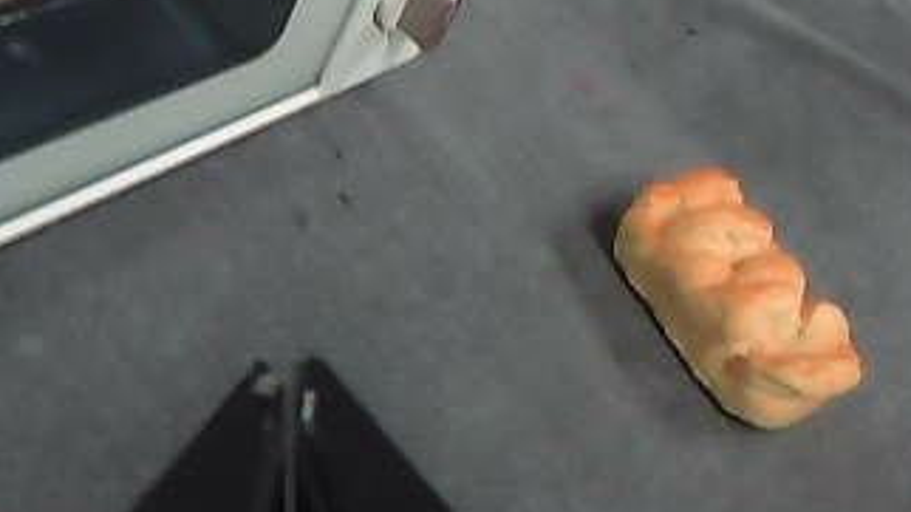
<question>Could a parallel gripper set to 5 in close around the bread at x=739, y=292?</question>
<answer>Yes</answer>
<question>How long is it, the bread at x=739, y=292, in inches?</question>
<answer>4.2 in</answer>
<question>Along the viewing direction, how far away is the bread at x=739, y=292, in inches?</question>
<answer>19.3 in</answer>
